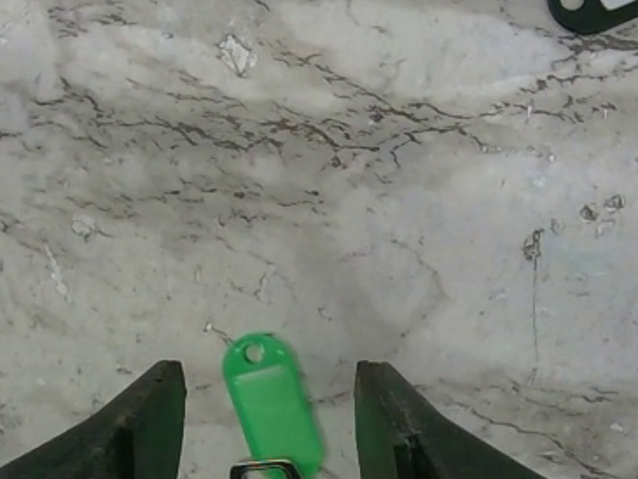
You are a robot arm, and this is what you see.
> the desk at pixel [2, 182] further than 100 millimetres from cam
yep
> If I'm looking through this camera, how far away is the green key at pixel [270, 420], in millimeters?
205 millimetres
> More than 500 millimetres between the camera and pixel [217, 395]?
nope
